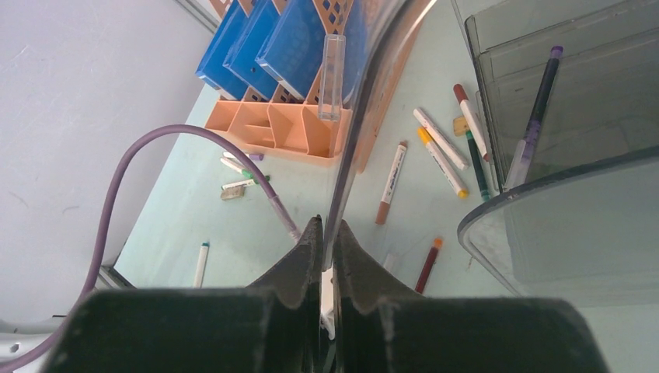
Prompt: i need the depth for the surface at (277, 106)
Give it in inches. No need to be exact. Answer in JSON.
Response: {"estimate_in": 22}

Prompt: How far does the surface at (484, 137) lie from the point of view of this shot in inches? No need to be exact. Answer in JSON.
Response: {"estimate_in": 16}

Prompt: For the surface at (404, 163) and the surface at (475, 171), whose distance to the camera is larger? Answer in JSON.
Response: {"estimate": "surface at (404, 163)"}

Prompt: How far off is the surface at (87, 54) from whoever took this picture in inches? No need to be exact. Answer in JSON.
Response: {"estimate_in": 30}

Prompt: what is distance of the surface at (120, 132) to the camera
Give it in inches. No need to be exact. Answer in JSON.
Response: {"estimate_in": 33}

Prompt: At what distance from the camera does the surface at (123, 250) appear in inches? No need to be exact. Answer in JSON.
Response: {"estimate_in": 33}

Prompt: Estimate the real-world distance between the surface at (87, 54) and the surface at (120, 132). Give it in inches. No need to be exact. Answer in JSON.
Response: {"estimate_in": 7}

